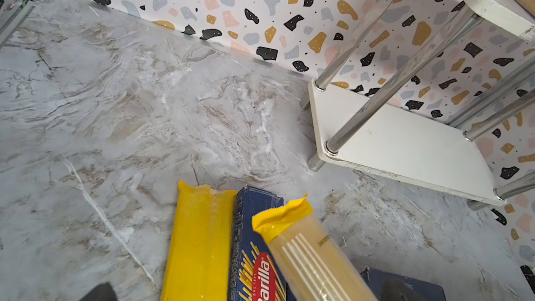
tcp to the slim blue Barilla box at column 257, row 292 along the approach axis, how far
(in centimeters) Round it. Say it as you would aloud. Sixteen centimetres.
